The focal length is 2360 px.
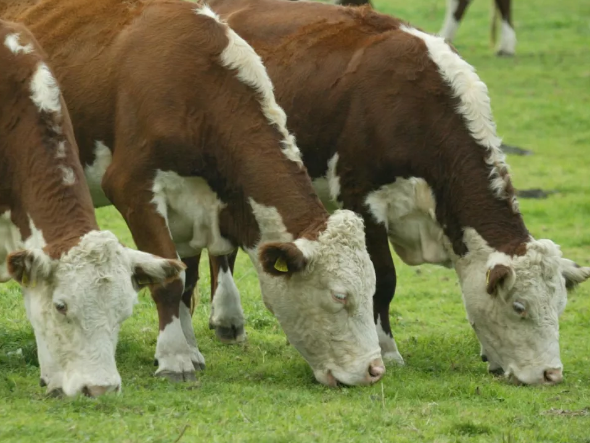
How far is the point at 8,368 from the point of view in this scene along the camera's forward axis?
17.2 m

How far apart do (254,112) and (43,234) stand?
2879 mm

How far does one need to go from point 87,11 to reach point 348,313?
12.9ft

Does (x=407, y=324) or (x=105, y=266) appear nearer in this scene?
(x=105, y=266)

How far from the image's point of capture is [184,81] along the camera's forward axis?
17726 millimetres

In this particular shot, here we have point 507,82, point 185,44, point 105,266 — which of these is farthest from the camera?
point 507,82

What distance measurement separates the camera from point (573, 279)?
62.0ft

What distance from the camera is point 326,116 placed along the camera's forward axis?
19681 millimetres

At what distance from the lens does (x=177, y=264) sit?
51.3 feet

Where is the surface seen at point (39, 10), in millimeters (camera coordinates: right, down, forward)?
(-2163, -1790, 19987)

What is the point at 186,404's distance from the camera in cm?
1525

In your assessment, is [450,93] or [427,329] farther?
[427,329]

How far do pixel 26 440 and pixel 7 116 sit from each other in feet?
11.7

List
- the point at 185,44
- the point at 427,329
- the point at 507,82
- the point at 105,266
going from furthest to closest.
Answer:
the point at 507,82 > the point at 427,329 > the point at 185,44 > the point at 105,266

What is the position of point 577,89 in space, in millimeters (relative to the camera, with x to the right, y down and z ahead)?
(5253, -2443, 43945)

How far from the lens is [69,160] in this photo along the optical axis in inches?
618

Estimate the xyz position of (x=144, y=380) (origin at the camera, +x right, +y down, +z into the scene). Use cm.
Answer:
(-108, 114, 1690)

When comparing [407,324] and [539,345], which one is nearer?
[539,345]

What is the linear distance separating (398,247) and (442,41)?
181 centimetres

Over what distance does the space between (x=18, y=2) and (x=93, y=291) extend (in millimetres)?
6554

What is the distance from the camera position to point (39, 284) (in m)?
15.0

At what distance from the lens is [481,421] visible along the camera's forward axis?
15.3 meters

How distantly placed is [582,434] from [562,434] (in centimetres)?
17
